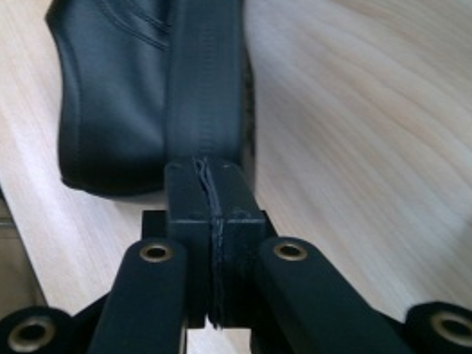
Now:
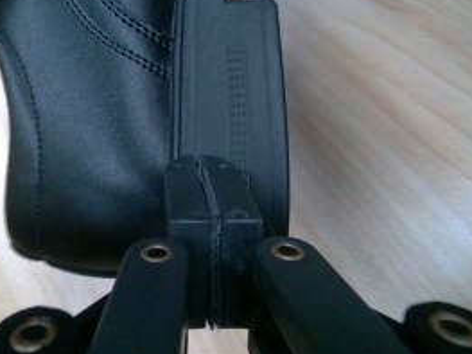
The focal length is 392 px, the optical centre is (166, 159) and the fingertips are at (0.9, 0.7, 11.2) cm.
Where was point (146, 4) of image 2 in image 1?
[153, 4]
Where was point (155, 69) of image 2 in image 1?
[158, 46]
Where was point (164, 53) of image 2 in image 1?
[164, 34]
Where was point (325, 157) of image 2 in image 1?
[309, 127]
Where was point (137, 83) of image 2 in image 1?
[147, 56]
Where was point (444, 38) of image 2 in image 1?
[407, 36]
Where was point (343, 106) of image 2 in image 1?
[324, 88]
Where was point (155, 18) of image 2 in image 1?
[159, 13]
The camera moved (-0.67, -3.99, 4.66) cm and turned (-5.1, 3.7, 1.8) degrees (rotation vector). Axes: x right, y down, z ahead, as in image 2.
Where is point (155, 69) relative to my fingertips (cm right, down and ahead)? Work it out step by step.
Same point in image 1: (158, 46)
Lens distortion: small
Corrected for the turn = (158, 46) rotated by (5.1, -3.7, -1.8) degrees = (128, 7)
Shift in y = 7 - 69 = -62 px
Pixels from centre = 7 - 159 = -152 px
Depth = (focal length × move down - pixels from centre × move ahead) / shift = (392 × (-3.99) - (-152) × 4.66) / (-62) = (-1564.08 - (-708.32)) / (-62) = -855.76 / (-62) = 13.8 cm
Right of the camera = (x - centre x) × depth / focal length = (155 - 166) × 13.8 / 392 = -0.4 cm
Down from the camera = (y - centre y) × depth / focal length = (69 - 159) × 13.8 / 392 = -3.2 cm
From the fingertips = (right, down, depth) - fingertips = (-0.4, -3.2, 13.8) - (0.9, 0.7, 11.2) = (-1.3, -3.9, 2.6) cm
Between the fingers? no
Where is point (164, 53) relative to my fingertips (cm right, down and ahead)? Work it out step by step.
Same point in image 1: (164, 34)
Lens distortion: small
Corrected for the turn = (164, 34) rotated by (5.1, -3.7, -1.8) degrees = (134, -6)
Shift in y = -6 - 53 = -59 px
Pixels from centre = -6 - 159 = -165 px
Depth = (focal length × move down - pixels from centre × move ahead) / shift = (392 × (-3.99) - (-165) × 4.66) / (-59) = (-1564.08 - (-768.9)) / (-59) = -795.18 / (-59) = 13.5 cm
Right of the camera = (x - centre x) × depth / focal length = (164 - 166) × 13.5 / 392 = -0.1 cm
Down from the camera = (y - centre y) × depth / focal length = (53 - 159) × 13.5 / 392 = -3.7 cm
From the fingertips = (right, down, depth) - fingertips = (-0.1, -3.7, 13.5) - (0.9, 0.7, 11.2) = (-1.0, -4.4, 2.3) cm
Between the fingers? no
